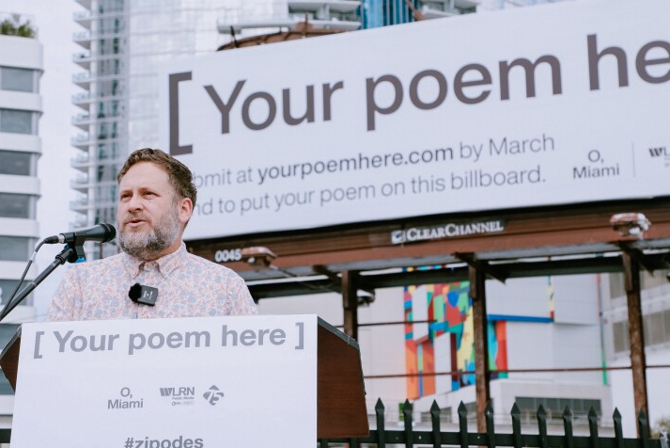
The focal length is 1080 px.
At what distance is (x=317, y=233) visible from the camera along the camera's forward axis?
18.4 meters

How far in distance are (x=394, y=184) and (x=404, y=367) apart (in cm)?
824

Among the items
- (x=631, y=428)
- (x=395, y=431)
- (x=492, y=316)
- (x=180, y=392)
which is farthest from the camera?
(x=631, y=428)

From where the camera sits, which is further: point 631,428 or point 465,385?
point 631,428

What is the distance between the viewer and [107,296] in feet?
12.2

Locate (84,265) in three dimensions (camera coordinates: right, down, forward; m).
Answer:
(-0.88, 0.15, 3.82)

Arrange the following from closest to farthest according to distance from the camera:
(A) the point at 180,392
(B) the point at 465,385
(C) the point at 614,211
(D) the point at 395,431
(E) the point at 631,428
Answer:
(A) the point at 180,392 < (D) the point at 395,431 < (C) the point at 614,211 < (B) the point at 465,385 < (E) the point at 631,428

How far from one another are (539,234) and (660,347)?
3531 cm

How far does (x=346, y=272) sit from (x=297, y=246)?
3.43 feet

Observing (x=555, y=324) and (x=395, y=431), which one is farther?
(x=555, y=324)

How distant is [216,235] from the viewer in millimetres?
18639

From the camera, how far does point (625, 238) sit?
16138 mm

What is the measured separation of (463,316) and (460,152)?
23.1 ft

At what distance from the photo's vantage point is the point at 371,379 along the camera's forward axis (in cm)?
2389

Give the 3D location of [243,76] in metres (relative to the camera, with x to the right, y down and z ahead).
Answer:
(-1.61, -2.60, 19.11)

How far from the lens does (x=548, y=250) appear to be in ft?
56.8

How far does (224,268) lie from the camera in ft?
12.6

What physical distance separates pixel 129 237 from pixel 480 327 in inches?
568

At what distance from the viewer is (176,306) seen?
371 centimetres

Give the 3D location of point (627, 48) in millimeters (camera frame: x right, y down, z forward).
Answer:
(4593, -2754, 16862)

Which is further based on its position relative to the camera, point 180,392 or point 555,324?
point 555,324

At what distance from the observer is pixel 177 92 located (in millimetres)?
19464

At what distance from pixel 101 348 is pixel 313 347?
1.99 feet
